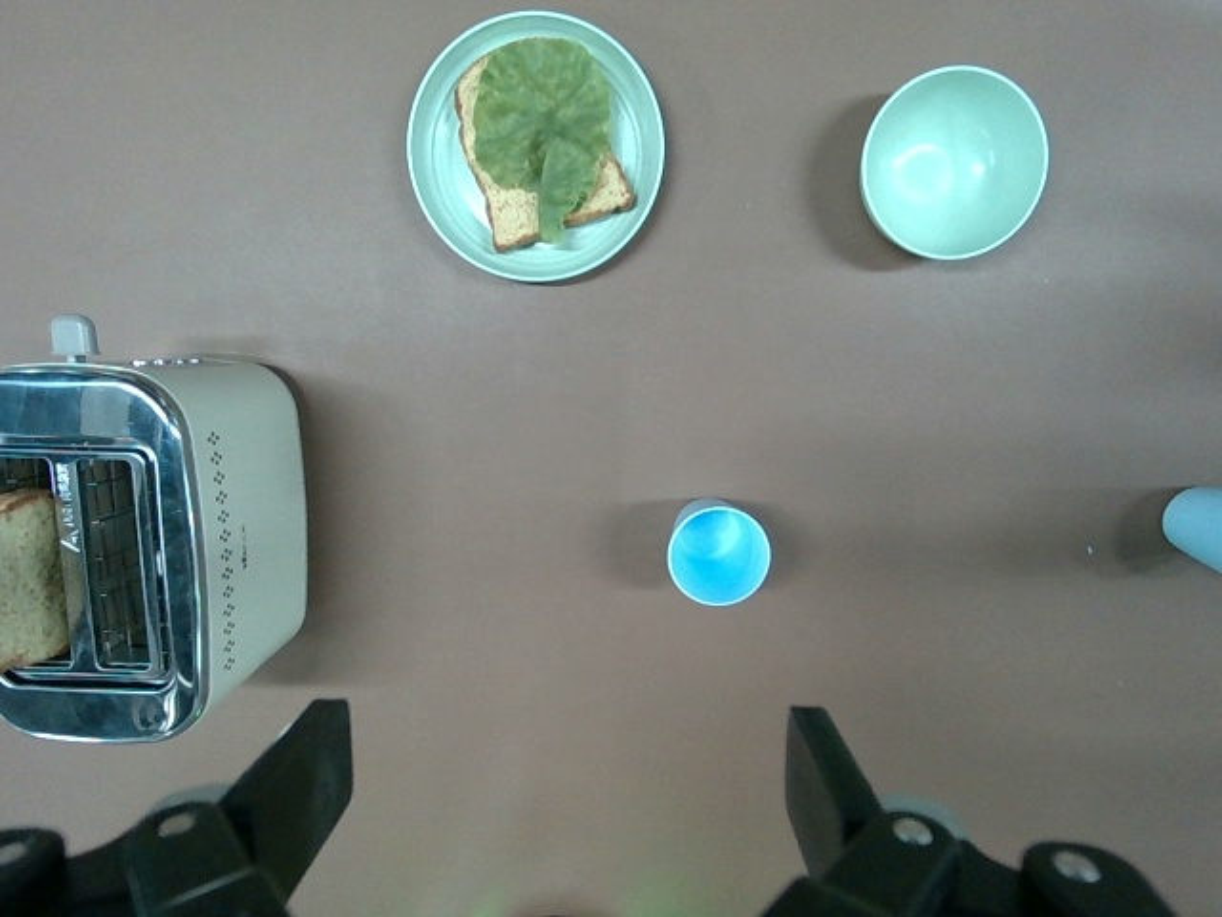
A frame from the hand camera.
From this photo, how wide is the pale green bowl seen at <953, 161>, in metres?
0.134 metres

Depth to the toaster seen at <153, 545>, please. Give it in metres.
0.464 metres

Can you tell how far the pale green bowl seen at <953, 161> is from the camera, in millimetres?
572 millimetres

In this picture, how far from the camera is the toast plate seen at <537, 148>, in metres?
0.560 metres

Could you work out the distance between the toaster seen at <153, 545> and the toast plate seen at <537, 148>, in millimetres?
385 millimetres

